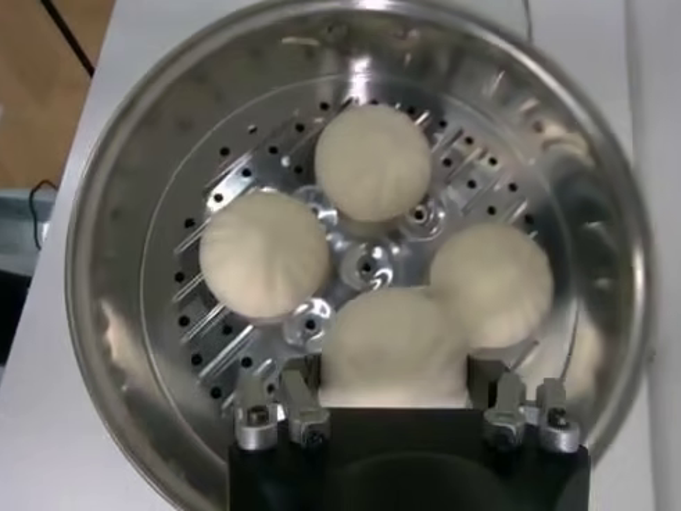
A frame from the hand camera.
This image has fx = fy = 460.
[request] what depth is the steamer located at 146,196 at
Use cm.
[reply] Approx. 28.3 centimeters.
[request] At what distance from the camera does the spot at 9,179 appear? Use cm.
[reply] Approx. 126.5 centimeters.
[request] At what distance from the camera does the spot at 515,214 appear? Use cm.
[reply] Approx. 30.4 centimeters.
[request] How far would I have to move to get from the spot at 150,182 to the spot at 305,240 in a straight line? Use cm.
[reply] Approx. 10.5 centimeters.
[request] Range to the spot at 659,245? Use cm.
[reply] Approx. 44.2 centimeters.
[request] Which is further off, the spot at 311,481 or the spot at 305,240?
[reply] The spot at 305,240.
